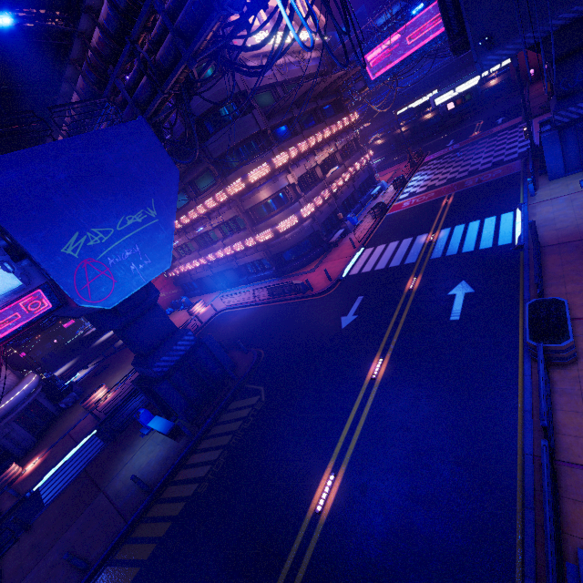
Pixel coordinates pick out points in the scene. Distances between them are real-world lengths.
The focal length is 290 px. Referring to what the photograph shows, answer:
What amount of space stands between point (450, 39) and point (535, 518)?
72.0 ft

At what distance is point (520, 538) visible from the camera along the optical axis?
20.2 feet

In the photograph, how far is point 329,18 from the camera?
59.9 meters

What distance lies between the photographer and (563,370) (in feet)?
27.3

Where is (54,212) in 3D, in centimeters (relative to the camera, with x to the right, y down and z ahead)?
(-868, -288, 1066)

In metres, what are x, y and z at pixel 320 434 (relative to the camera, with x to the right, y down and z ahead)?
(1.08, 5.38, 10.99)

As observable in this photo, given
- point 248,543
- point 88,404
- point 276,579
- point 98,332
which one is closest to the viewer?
point 276,579

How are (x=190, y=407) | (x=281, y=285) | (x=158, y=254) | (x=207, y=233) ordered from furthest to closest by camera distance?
(x=207, y=233) → (x=281, y=285) → (x=190, y=407) → (x=158, y=254)

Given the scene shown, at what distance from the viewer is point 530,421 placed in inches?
303

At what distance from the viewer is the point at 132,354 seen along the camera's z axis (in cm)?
3225

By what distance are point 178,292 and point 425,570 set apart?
132 ft

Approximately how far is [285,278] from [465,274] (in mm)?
15776

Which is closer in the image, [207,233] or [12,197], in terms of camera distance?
[12,197]

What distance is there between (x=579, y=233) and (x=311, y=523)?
15516 mm

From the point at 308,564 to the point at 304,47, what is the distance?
13405 millimetres

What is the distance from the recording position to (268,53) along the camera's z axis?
2439cm

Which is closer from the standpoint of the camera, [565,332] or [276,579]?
[276,579]

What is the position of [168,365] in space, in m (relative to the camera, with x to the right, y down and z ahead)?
(-6.63, 4.02, 15.77)

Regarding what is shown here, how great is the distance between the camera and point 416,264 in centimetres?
1769

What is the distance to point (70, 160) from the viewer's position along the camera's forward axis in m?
11.2

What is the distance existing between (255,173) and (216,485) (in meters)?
20.9

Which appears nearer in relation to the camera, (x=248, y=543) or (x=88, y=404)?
(x=248, y=543)

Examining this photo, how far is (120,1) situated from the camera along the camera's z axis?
1228cm
